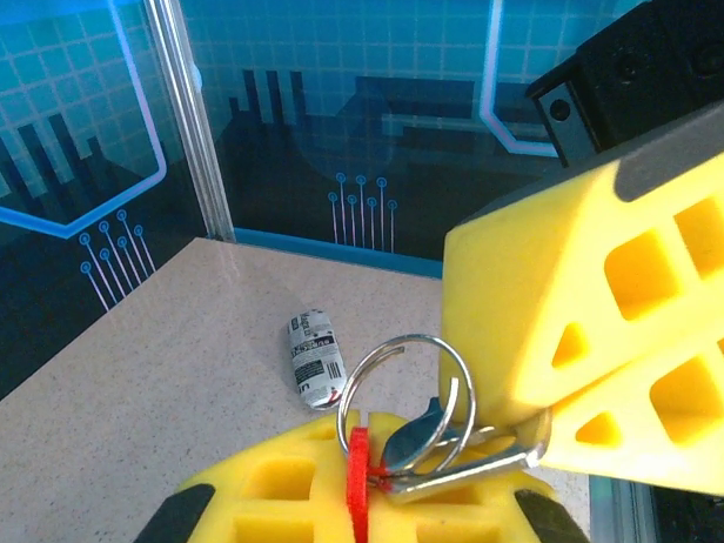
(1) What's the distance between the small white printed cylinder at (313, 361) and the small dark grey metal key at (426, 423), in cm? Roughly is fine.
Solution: About 51 centimeters.
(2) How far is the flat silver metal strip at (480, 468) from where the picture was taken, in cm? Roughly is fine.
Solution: The flat silver metal strip at (480, 468) sits about 6 centimeters away.
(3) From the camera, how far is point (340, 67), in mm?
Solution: 670 millimeters, roughly.
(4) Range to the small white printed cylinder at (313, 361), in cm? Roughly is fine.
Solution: Estimated at 56 centimeters.
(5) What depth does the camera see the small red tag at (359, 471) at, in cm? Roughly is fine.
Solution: 6 centimeters from the camera.
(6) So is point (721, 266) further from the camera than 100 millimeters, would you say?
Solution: No
